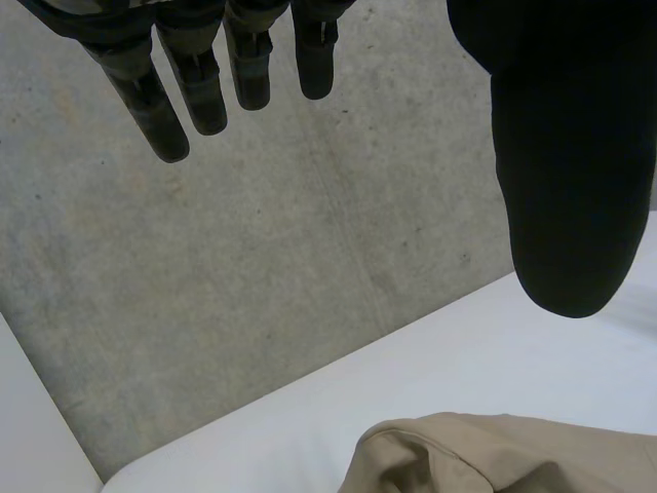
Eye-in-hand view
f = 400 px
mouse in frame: no
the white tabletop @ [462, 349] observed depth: 649 millimeters
